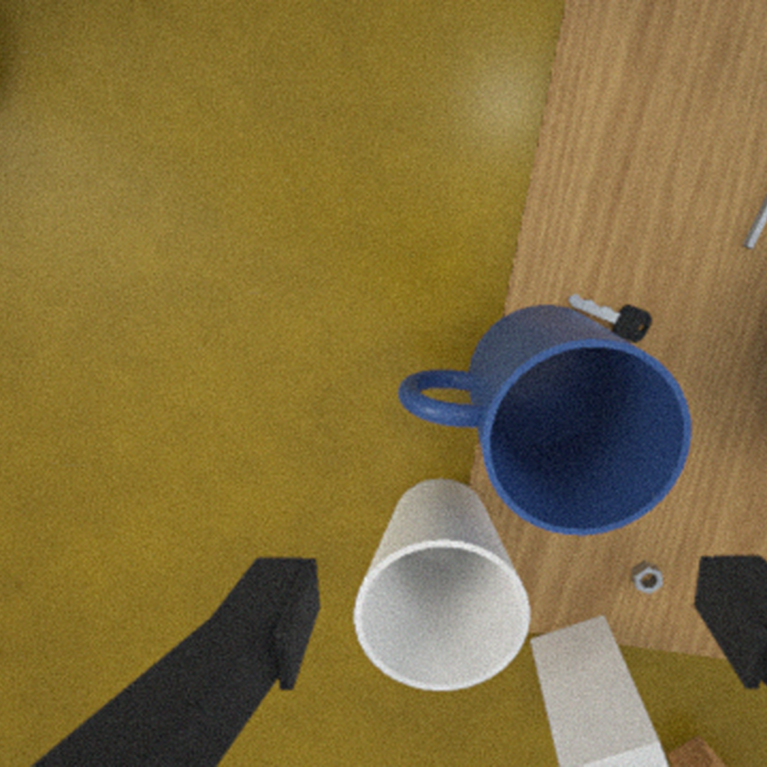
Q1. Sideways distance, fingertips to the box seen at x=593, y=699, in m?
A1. right 0.068 m

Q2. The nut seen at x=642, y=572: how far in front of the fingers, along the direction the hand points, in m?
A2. 0.212 m

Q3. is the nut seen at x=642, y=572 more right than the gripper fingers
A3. yes

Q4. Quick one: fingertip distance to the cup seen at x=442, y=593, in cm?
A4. 23.4 cm

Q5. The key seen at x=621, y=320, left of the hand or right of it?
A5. right

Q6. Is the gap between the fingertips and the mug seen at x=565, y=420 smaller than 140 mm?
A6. no

